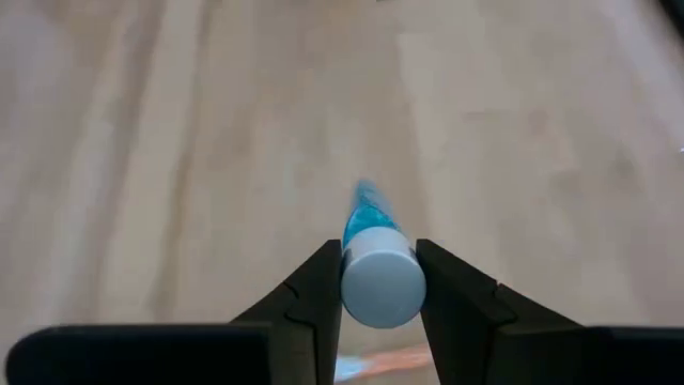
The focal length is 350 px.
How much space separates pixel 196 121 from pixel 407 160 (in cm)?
18.2

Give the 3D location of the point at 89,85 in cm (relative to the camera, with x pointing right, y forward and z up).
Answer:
(-22.6, 30.1, 9.6)

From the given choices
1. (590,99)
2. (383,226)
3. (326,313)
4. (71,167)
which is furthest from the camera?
(590,99)

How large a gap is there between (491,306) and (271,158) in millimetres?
237

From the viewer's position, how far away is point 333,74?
0.32 m

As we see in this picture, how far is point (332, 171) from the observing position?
0.906 feet

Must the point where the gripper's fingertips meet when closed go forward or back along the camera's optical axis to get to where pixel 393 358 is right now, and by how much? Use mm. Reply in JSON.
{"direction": "forward", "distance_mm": 110}

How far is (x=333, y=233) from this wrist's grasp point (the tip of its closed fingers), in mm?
147

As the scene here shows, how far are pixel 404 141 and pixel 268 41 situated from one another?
0.17 metres

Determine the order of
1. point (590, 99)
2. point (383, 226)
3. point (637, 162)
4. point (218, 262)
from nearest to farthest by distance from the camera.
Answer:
point (383, 226) < point (218, 262) < point (637, 162) < point (590, 99)

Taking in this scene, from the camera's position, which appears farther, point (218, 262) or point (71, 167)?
point (71, 167)

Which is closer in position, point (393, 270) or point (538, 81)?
point (393, 270)

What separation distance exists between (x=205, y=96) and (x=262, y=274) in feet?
0.55

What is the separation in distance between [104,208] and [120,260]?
0.04m

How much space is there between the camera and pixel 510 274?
0.809ft

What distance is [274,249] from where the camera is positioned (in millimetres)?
247

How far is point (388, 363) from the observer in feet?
0.71

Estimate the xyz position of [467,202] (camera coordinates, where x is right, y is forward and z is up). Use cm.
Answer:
(9.8, 26.9, -0.7)

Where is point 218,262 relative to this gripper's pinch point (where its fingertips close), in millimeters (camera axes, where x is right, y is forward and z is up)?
(-99, 132, -30)

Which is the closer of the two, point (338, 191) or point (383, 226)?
point (383, 226)

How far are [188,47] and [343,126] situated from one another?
0.17 m

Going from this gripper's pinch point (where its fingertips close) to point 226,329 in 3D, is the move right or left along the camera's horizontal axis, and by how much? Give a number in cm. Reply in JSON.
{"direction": "left", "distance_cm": 2.2}

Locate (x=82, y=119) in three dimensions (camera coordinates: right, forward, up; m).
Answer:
(-0.220, 0.286, 0.063)

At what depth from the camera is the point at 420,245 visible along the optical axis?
9.9 centimetres

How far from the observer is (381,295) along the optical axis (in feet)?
0.28

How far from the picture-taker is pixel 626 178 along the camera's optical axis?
28.4 centimetres

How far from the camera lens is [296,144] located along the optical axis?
0.28 m
